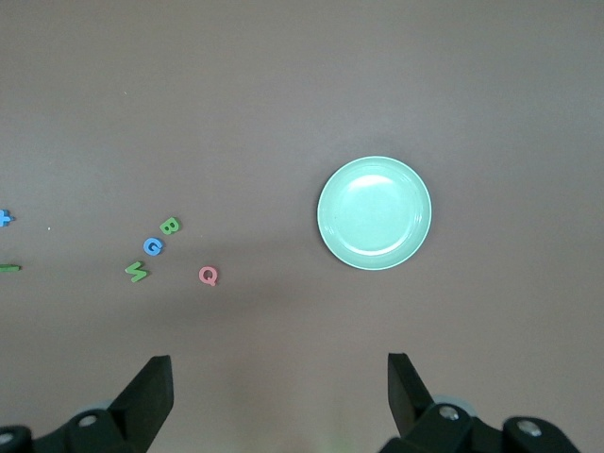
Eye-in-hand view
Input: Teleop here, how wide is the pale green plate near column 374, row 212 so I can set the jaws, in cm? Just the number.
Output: 19.8
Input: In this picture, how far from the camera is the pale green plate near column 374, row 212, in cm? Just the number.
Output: 65.5
